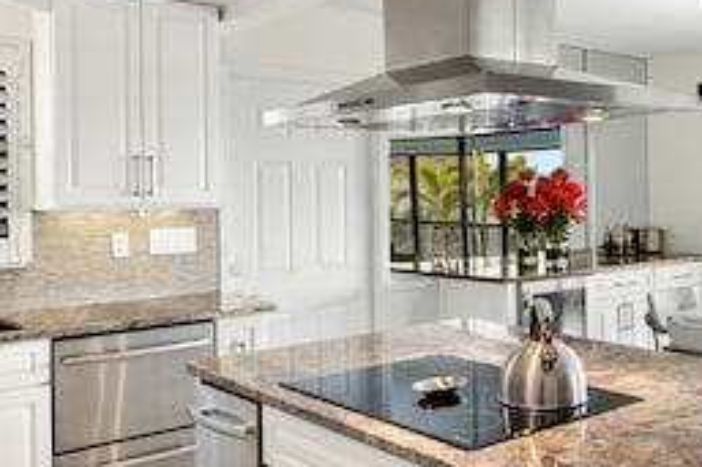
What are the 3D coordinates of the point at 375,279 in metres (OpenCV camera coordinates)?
(0.18, 0.29, 5.44)

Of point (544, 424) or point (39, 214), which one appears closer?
point (544, 424)

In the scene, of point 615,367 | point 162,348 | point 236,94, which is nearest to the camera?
point 615,367

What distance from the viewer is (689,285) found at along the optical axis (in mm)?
6256

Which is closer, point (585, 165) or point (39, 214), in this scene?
point (39, 214)

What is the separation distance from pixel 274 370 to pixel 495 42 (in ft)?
3.88

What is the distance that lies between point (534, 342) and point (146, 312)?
7.85 feet

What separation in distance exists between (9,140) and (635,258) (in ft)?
14.2

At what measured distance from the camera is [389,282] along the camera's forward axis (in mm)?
5473

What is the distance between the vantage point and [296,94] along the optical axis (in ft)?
16.7

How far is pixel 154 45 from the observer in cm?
425

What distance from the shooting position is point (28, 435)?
12.1ft

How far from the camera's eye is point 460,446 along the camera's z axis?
183 cm

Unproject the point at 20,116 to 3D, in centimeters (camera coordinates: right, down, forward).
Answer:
(-140, -52, 412)

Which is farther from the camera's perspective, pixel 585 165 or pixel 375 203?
pixel 585 165

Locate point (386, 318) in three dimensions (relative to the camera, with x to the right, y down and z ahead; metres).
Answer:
(0.25, 0.53, 5.49)

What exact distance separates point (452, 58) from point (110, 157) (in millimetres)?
2306

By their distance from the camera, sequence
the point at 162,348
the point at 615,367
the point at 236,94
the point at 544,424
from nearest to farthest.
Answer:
the point at 544,424, the point at 615,367, the point at 162,348, the point at 236,94

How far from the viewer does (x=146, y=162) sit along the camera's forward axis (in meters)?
4.24

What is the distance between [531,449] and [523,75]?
2.90ft

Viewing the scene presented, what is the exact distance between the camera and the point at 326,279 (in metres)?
5.27

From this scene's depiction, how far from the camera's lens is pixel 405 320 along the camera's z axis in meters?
5.58

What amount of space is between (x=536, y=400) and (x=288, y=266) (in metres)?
3.19
